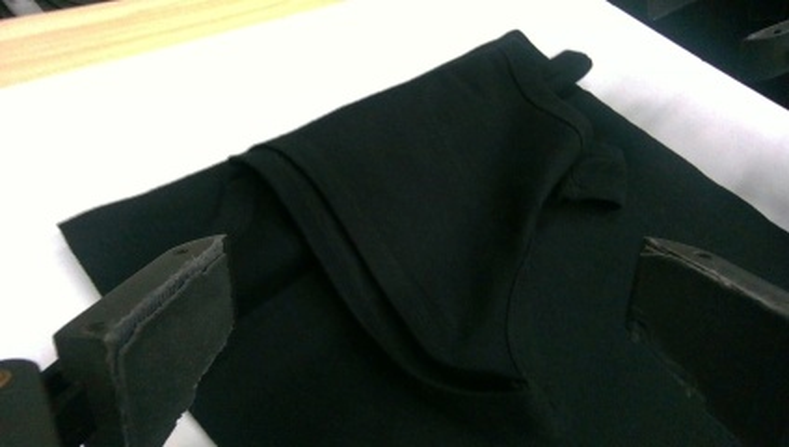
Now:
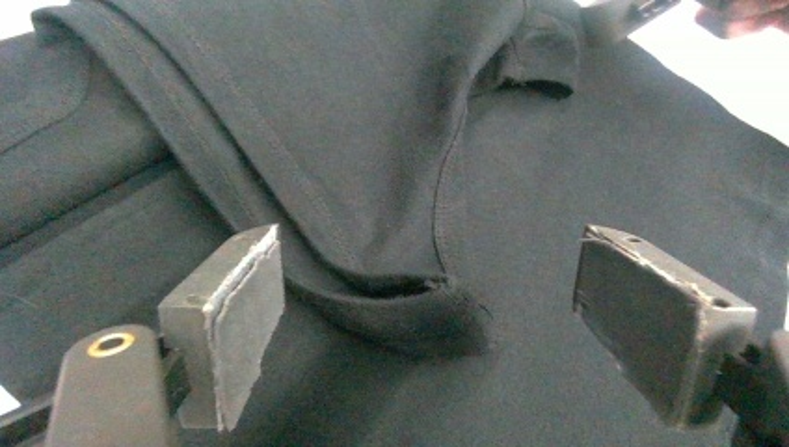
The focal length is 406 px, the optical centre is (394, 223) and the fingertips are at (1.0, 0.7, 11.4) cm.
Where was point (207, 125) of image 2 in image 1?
[340, 240]
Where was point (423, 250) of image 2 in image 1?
[498, 347]
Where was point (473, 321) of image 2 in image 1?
[543, 414]
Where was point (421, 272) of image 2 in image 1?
[497, 368]
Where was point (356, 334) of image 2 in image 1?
[448, 416]
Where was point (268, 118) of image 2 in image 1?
[382, 233]
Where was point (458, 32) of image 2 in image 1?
[527, 163]
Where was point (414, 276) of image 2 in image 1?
[494, 372]
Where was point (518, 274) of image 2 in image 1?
[575, 372]
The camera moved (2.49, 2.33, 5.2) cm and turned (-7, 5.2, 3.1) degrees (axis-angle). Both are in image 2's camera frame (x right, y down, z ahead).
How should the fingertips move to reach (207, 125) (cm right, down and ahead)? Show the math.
In image 1: (340, 240)
Lens distortion: small
With the camera's turn undone = (340, 240) rotated by (7, -5.2, -3.1) degrees = (301, 194)
Shift in x = 301 - 207 = 94 px
Pixels from centre = 301 - 394 = -93 px
Depth = (focal length * move right - pixels from centre * move ahead) / shift = (406 * 2.49 - (-93) * 5.2) / 94 = (1010.94 - (-483.6)) / 94 = 1494.54 / 94 = 15.9 cm
Right of the camera = (x - centre x) * depth / focal length = (207 - 394) * 15.9 / 406 = -7.3 cm
Down from the camera = (y - centre y) * depth / focal length = (125 - 223) * 15.9 / 406 = -3.8 cm
From the fingertips = (right, down, depth) - fingertips = (-7.3, -3.8, 15.9) - (1.0, 0.7, 11.4) = (-8.3, -4.5, 4.5) cm
Is that point where the fingertips would close? no
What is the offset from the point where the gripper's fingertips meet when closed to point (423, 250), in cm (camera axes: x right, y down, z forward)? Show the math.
In image 1: (498, 347)
Lens distortion: small
With the camera's turn undone = (498, 347) rotated by (7, -5.2, -3.1) degrees = (462, 288)
Shift in x = 462 - 423 = 39 px
Pixels from centre = 462 - 394 = 68 px
Depth = (focal length * move right - pixels from centre * move ahead) / shift = (406 * 2.49 - 68 * 5.2) / 39 = (1010.94 - 353.6) / 39 = 657.34 / 39 = 16.9 cm
Right of the camera = (x - centre x) * depth / focal length = (423 - 394) * 16.9 / 406 = 1.2 cm
Down from the camera = (y - centre y) * depth / focal length = (250 - 223) * 16.9 / 406 = 1.1 cm
From the fingertips = (right, down, depth) - fingertips = (1.2, 1.1, 16.9) - (1.0, 0.7, 11.4) = (0.2, 0.4, 5.5) cm
Is that point where the fingertips would close? no
